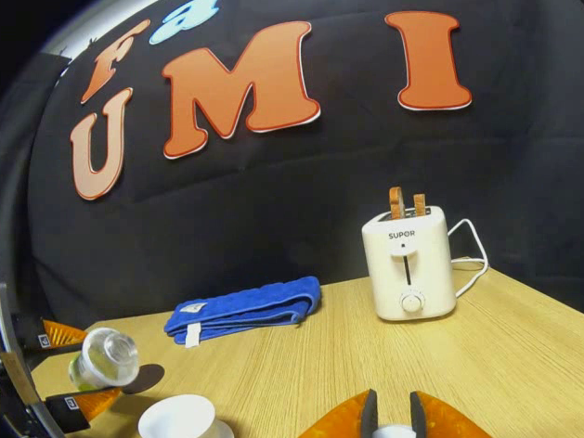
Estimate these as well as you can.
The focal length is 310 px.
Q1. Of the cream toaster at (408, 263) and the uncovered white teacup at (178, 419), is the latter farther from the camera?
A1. no

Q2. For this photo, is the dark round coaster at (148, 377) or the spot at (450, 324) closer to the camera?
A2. spot at (450, 324)

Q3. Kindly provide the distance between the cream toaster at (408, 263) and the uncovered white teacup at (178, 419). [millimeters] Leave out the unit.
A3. 338

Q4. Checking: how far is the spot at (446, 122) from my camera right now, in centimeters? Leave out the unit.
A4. 53.9

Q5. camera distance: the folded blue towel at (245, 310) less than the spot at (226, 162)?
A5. yes

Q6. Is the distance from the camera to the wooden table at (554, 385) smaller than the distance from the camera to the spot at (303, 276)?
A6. yes

